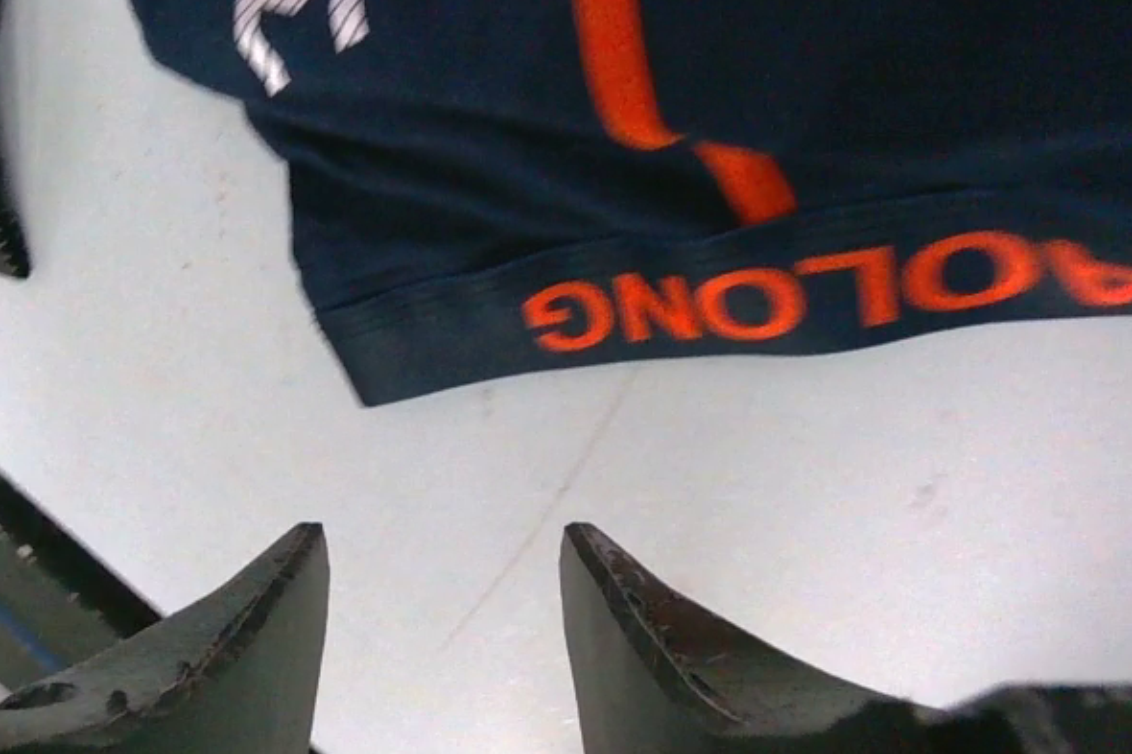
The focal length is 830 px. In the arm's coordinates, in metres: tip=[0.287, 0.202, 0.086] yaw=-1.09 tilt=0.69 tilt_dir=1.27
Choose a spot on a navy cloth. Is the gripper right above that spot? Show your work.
Navy cloth: pixel (1019, 108)
Where the gripper would land: (595, 406)
Error right in the picture: about 0.073 m
Error up in the picture: about 0.073 m
Picture right, in the arm's axes = (cos(yaw), sin(yaw)) = (cos(-1.09), sin(-1.09)) = (0.462, -0.887)
Picture up, in the arm's axes = (-sin(yaw), cos(yaw)) = (0.887, 0.462)
Move = error right * picture right + error up * picture up = 0.073 * (0.462, -0.887) + 0.073 * (0.887, 0.462) = (0.098, -0.031) m
Goal = tip + move = (0.287, 0.202) + (0.098, -0.031) = (0.385, 0.171) m
Length of the move = sqrt(0.098^2 + (-0.031)^2) = 0.103 m
Lined up (within 0.02 m)? 0.103 >= 0.02, so no
